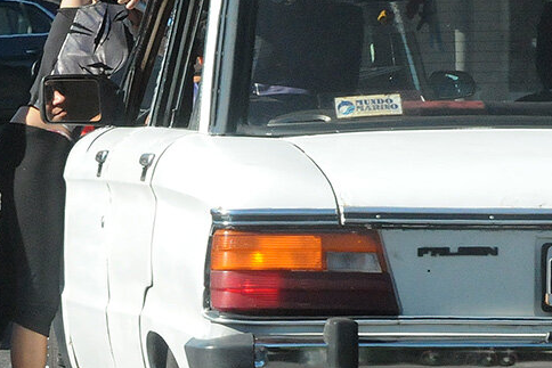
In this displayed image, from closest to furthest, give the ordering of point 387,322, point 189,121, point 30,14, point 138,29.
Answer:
point 387,322, point 189,121, point 138,29, point 30,14

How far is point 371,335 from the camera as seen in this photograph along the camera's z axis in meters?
9.20

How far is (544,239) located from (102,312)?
2.82 meters

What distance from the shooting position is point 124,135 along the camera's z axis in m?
12.2

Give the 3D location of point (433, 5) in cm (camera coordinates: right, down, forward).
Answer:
(43, -48, 1099)

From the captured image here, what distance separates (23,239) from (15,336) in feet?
1.25

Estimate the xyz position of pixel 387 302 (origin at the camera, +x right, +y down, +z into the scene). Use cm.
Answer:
(25, 27, 926)

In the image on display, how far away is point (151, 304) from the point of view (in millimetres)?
10689

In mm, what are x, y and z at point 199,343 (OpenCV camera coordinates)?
(-177, 368, 9347)

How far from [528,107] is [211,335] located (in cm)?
165

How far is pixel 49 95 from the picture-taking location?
40.4ft

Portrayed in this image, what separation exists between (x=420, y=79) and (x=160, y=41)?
7.05ft

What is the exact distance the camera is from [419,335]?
9.22 metres

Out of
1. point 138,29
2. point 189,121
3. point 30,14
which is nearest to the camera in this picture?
point 189,121

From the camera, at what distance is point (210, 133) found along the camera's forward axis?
34.2 ft

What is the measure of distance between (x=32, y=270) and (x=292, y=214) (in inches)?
146

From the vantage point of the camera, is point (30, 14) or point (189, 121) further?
point (30, 14)

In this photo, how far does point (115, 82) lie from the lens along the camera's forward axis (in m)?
13.3

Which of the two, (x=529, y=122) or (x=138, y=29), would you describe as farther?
(x=138, y=29)

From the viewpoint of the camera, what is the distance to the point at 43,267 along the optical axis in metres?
12.9

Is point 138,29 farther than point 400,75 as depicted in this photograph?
Yes

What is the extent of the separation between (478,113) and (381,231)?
1383mm

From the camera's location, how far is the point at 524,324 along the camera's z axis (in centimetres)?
925
